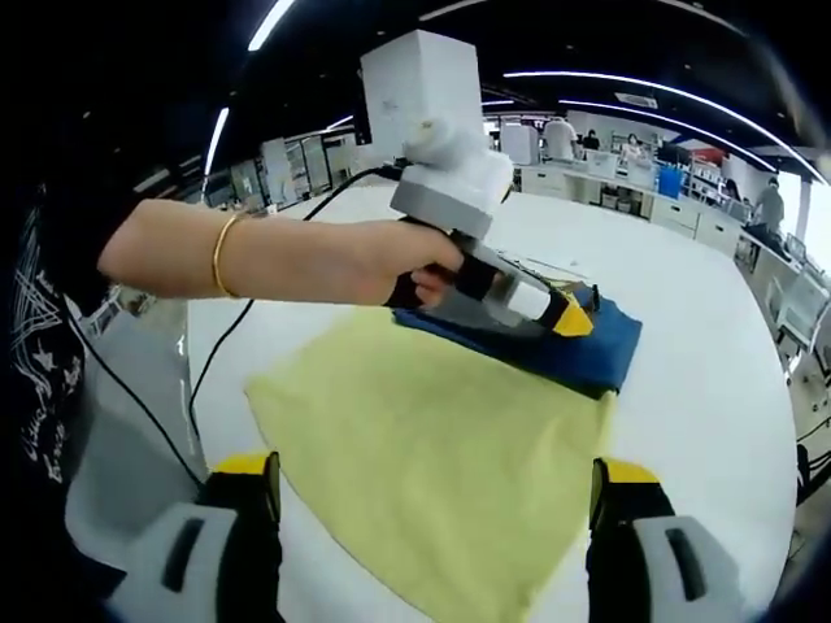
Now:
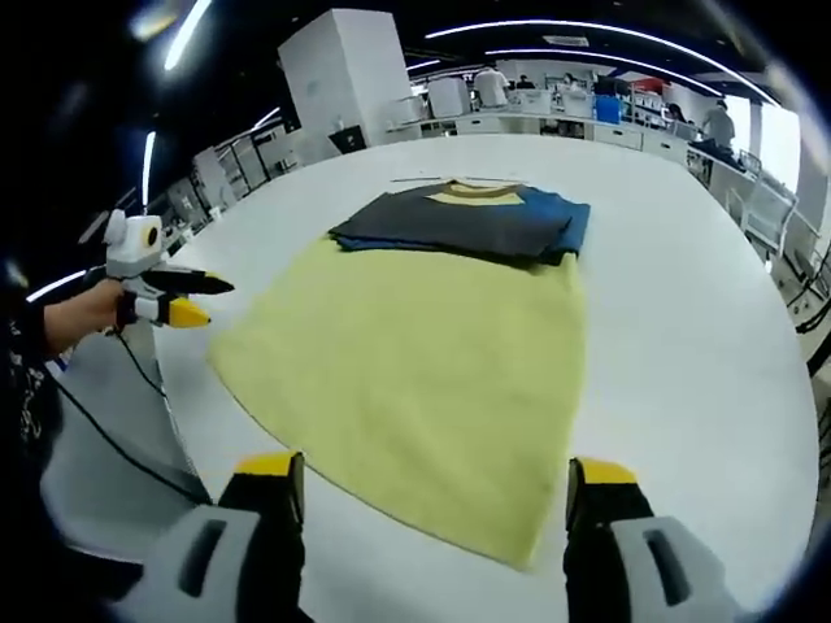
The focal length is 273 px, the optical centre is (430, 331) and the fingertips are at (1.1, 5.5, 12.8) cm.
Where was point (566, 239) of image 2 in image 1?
[613, 369]
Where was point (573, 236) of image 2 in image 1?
[619, 366]
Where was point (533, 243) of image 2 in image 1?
[580, 370]
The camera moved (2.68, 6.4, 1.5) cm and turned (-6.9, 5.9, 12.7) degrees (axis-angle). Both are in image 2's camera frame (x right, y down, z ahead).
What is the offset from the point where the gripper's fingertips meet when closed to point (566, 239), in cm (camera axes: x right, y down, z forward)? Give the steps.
Match in image 1: (613, 369)
Lens distortion: too large to triangulate
Depth ~ 23.3 cm
Right of the camera ~ 13.3 cm
Down from the camera ~ -9.0 cm
Offset = (right, down, depth) - fingertips = (13.3, -9.0, 23.3) - (1.1, 5.5, 12.8) = (12.2, -14.5, 10.5) cm
Would closing now pinch that exact spot? no
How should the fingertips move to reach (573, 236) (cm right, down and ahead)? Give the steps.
Match in image 1: (619, 366)
Lens distortion: too large to triangulate
Depth ~ 23.7 cm
Right of the camera ~ 14.4 cm
Down from the camera ~ -9.6 cm
Offset = (right, down, depth) - fingertips = (14.4, -9.6, 23.7) - (1.1, 5.5, 12.8) = (13.3, -15.1, 10.9) cm
Would closing now pinch that exact spot? no
